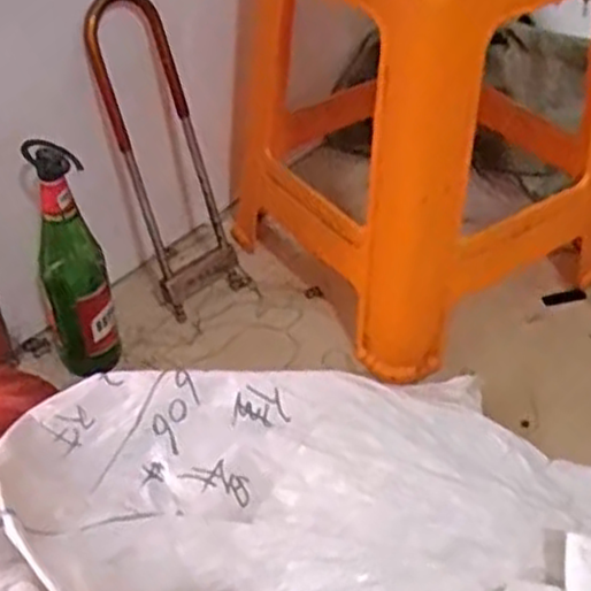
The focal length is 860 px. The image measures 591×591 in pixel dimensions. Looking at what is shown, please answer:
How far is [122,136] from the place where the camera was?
1059 millimetres

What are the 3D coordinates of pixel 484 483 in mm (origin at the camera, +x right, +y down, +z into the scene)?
(167, 166, 772)

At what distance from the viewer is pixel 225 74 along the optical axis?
3.985 ft

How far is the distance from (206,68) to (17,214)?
1.155 ft

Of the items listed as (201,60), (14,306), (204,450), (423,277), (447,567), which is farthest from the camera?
(201,60)

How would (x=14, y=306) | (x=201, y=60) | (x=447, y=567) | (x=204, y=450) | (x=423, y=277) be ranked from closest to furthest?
(x=447, y=567), (x=204, y=450), (x=423, y=277), (x=14, y=306), (x=201, y=60)

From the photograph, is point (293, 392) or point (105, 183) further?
point (105, 183)

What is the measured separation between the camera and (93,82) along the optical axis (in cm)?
98.6

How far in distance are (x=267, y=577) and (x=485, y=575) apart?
181mm

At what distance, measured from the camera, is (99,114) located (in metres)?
1.023

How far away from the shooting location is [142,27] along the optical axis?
96.0 centimetres

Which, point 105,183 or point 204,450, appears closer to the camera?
point 204,450

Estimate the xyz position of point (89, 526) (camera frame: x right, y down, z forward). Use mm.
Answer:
(-167, 187, 687)

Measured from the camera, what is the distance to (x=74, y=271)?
2.916 feet

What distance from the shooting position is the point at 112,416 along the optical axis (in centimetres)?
79.8

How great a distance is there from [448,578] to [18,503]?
0.353m

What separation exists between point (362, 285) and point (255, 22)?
13.73 inches

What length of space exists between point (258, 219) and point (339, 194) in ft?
0.667

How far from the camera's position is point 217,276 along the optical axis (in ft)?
3.549

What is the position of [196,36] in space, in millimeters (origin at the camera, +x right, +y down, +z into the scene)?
(-135, -350, 1150)

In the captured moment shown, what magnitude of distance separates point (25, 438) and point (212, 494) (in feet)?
0.582

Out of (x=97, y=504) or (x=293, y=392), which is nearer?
(x=97, y=504)

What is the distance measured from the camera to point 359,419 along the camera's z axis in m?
0.794
